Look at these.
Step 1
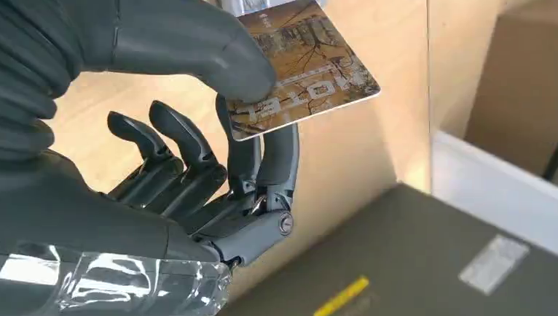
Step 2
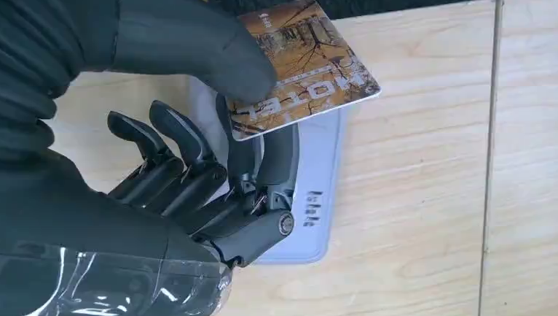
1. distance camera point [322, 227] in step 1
0.456 metres.
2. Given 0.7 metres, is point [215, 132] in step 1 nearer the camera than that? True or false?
True.
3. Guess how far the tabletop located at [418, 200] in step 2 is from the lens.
0.225 metres.
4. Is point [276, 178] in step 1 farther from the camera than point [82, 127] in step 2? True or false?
False.
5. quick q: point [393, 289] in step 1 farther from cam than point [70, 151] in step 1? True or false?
True.
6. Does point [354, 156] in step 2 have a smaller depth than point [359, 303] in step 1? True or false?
True.
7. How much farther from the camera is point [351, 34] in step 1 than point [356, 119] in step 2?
0.112 metres.
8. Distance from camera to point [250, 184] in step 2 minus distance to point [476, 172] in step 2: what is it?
-0.098 metres.
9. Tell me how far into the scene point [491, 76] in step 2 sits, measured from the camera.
0.208 metres.
